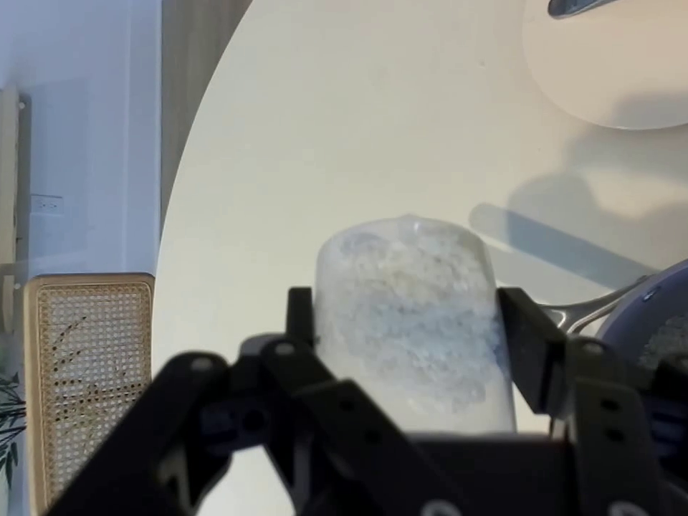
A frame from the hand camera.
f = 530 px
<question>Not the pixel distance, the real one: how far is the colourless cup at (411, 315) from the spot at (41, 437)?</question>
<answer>105.5 cm.</answer>
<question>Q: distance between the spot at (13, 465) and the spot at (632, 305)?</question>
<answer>186.3 cm.</answer>
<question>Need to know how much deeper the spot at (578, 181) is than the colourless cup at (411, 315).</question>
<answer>27.9 cm.</answer>
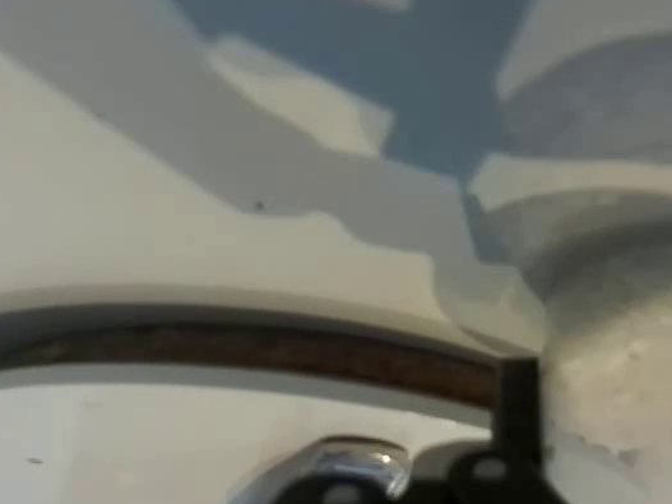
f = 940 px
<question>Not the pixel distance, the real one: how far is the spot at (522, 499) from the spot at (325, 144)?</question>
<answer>6.0 cm.</answer>
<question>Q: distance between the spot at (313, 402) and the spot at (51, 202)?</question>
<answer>6.2 cm.</answer>
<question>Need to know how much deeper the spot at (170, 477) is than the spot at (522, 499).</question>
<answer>15.8 cm.</answer>
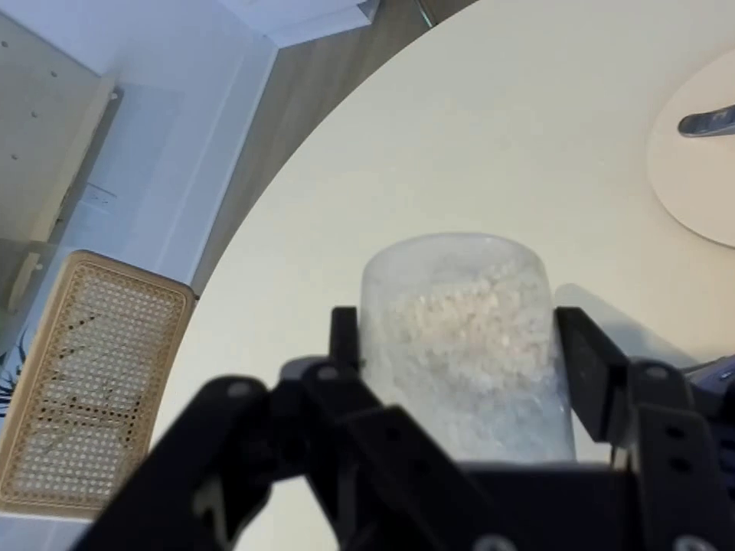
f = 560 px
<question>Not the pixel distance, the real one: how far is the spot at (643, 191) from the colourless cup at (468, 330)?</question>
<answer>44.1 cm.</answer>
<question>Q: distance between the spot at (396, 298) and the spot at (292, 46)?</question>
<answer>261.0 cm.</answer>
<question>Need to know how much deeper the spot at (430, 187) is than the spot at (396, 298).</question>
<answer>52.6 cm.</answer>
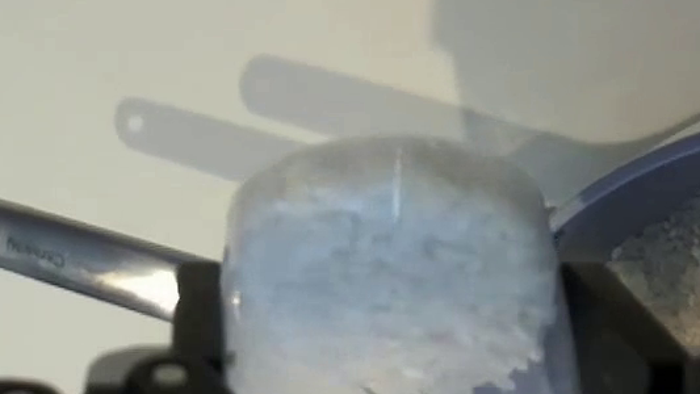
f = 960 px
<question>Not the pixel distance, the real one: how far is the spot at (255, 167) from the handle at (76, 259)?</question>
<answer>13.0 cm.</answer>
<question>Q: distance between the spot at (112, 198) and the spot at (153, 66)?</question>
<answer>7.5 cm.</answer>
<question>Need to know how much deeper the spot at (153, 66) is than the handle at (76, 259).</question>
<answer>13.2 cm.</answer>
